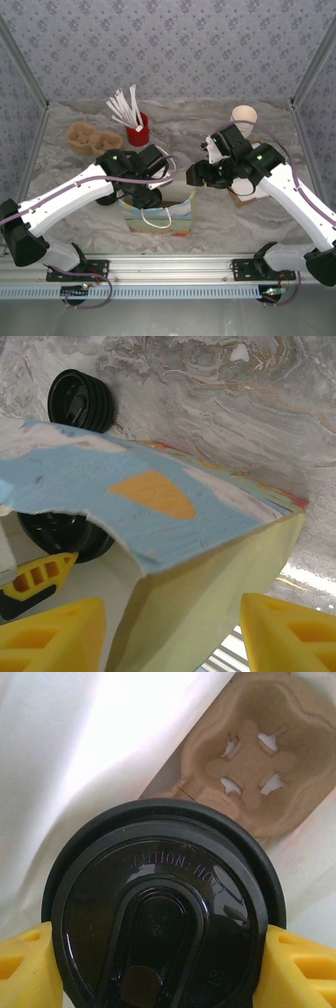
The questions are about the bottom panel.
1. What's the depth to the point at column 134, row 821? Report lengths in cm.
The camera is 9.5 centimetres from the point at column 134, row 821.
2. What's the depth to the white-lined gift bag at column 10, row 777? Report lengths in cm.
The camera is 25.9 centimetres from the white-lined gift bag at column 10, row 777.
3. What's the depth to the point at column 120, row 924? Report lengths in cm.
The camera is 8.3 centimetres from the point at column 120, row 924.
4. What's the depth to the point at column 231, row 834? Report lengths in cm.
The camera is 9.6 centimetres from the point at column 231, row 834.
5. What's the depth to the point at column 252, row 923? Report lengths in cm.
The camera is 8.5 centimetres from the point at column 252, row 923.
6. What's the depth to the point at column 40, row 963? Report lengths in cm.
The camera is 6.7 centimetres from the point at column 40, row 963.
